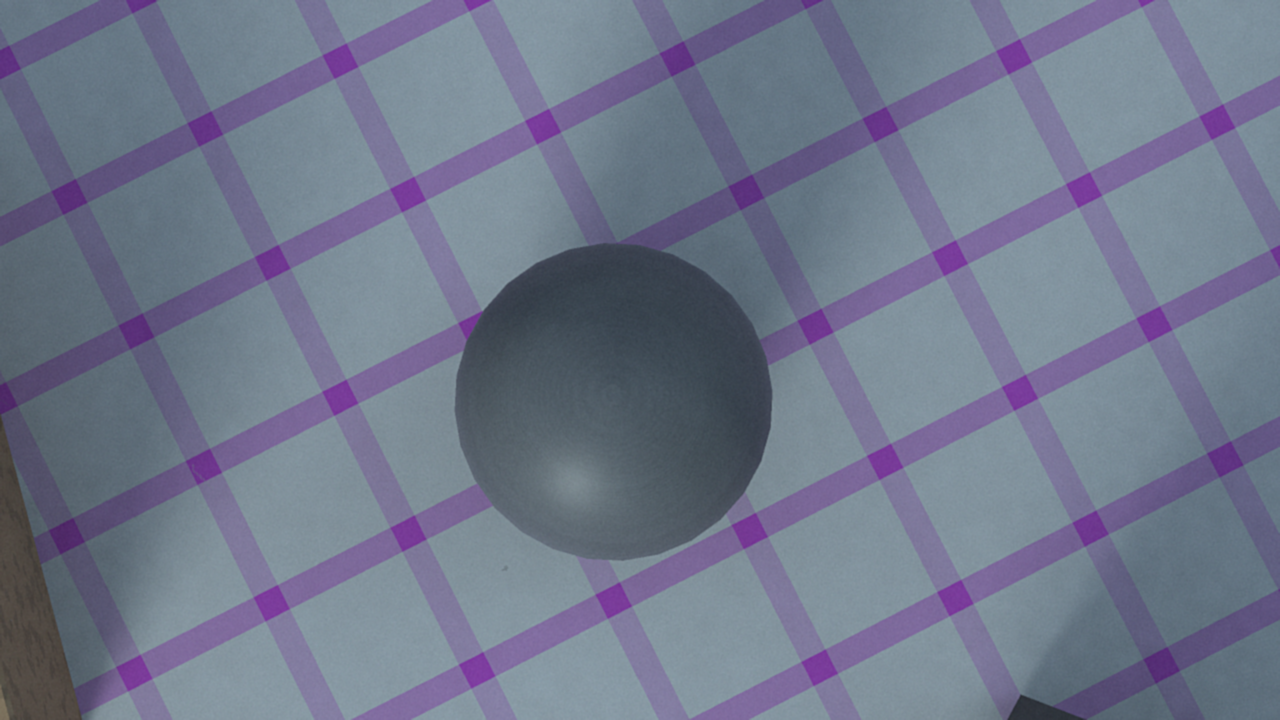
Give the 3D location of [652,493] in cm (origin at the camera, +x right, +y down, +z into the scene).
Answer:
(0.2, 2.3, 44.1)

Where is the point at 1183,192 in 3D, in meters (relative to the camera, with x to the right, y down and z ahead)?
(0.104, -0.032, 0.496)

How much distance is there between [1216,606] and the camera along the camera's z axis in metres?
0.491

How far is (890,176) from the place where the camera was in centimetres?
49.6

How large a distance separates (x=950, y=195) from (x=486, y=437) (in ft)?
0.356

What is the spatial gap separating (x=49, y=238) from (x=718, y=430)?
141 mm

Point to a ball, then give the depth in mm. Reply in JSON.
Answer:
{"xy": [613, 401], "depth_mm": 436}

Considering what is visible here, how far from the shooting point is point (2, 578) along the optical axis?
1.498ft

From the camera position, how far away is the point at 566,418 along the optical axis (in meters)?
0.437

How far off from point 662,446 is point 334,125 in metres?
0.104

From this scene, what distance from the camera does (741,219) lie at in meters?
0.495

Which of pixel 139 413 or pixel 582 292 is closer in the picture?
pixel 582 292

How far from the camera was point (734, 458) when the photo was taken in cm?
44.8

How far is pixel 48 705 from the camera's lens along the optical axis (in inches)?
18.27

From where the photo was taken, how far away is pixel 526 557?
0.491m

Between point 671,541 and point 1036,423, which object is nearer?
point 671,541

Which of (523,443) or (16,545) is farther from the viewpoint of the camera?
(16,545)

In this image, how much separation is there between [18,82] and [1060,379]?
207 mm
